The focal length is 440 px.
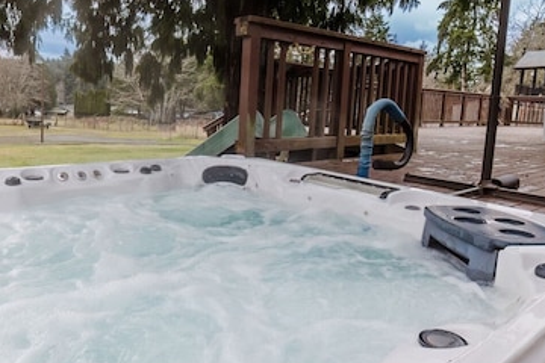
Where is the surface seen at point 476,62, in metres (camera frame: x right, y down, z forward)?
(7.11, -4.21, 15.48)

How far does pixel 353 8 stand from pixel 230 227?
370 cm

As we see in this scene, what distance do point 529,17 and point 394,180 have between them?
19061 millimetres

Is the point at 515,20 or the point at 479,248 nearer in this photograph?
the point at 479,248

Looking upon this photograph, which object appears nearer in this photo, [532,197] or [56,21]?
[532,197]

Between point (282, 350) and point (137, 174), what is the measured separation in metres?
1.72

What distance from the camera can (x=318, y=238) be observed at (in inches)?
83.7

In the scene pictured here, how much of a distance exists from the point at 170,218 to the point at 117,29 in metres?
3.90

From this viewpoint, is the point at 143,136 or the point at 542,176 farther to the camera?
the point at 143,136

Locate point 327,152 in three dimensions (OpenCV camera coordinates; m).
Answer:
(0.48, -0.27, 3.89)

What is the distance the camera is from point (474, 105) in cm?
1151

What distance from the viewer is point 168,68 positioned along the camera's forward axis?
18.2 ft

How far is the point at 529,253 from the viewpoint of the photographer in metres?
1.44

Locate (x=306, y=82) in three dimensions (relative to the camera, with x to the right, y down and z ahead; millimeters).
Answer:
(361, -1079, 4694)

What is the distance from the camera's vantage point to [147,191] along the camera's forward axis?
8.80ft

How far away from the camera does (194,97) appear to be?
742 centimetres

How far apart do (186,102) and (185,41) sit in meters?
2.21

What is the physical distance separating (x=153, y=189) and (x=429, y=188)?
1795 millimetres

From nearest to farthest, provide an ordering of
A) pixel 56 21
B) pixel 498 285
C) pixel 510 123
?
pixel 498 285 < pixel 56 21 < pixel 510 123

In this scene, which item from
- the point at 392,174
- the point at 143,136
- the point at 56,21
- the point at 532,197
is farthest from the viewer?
the point at 143,136

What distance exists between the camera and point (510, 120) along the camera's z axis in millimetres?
12388

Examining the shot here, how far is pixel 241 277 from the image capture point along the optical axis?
1728 mm

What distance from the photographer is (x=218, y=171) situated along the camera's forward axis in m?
2.85
